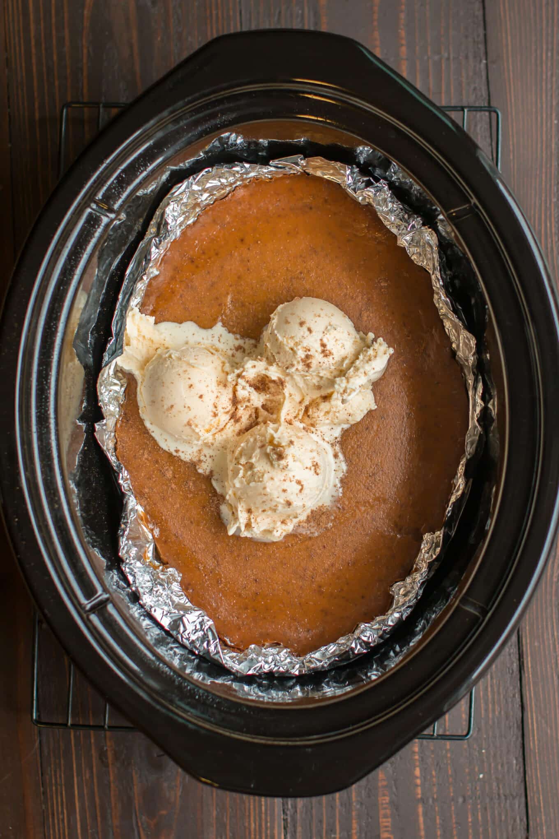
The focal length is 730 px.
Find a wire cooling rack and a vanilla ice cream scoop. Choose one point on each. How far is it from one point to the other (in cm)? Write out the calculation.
Wire cooling rack: at (51, 660), depth ≈ 39.2 cm
Vanilla ice cream scoop: at (277, 480), depth ≈ 35.4 cm
Offset in the image plane ≈ 15.6 cm
Depth offset = 39.2 - 35.4 = 3.8 cm
Total distance = √(offset in the image plane² + depth offset²) = √(15.6² + 3.8²) = 16.1 cm
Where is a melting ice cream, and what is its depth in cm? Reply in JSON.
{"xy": [258, 405], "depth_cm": 36.6}
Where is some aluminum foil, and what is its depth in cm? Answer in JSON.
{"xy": [112, 394], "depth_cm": 36.7}
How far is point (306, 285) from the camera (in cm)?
37.0
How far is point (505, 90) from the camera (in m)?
0.389
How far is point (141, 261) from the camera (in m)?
0.360
